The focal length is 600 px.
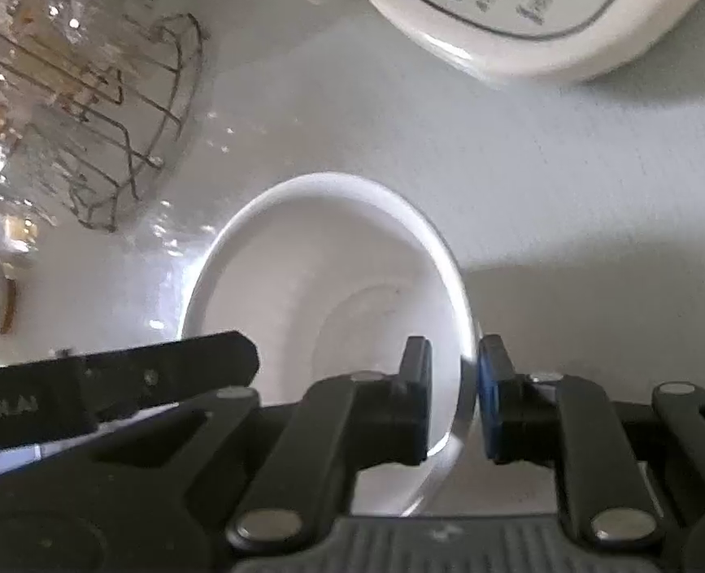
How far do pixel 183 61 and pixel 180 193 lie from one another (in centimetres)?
9.6

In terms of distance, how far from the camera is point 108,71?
1.104ft

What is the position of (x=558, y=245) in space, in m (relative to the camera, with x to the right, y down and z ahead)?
(0.071, -0.014, 0.200)

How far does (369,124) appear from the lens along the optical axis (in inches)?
10.42

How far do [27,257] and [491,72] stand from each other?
1.470ft

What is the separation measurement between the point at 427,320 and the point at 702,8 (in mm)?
154

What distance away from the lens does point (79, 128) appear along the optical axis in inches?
13.30

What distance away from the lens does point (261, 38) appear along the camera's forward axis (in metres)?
0.33

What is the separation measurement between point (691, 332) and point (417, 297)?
0.287 ft

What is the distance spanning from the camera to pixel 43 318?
433mm

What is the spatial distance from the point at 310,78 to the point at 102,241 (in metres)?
0.20

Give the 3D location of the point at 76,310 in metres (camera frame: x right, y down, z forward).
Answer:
(-0.198, 0.022, 0.399)

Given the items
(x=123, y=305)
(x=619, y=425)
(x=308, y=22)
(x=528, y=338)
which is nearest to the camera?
(x=619, y=425)

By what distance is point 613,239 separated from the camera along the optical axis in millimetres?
188

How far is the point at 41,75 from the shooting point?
306 mm

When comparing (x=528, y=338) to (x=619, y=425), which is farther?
(x=528, y=338)

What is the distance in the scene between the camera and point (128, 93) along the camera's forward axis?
0.37 meters

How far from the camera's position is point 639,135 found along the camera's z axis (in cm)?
18.8

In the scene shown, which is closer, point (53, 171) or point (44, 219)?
point (53, 171)

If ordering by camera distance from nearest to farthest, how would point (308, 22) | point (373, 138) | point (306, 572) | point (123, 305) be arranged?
point (306, 572), point (373, 138), point (308, 22), point (123, 305)

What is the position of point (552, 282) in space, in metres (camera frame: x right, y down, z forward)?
(0.068, -0.001, 0.199)

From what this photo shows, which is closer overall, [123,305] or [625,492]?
[625,492]

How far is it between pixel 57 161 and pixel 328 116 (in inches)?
6.89
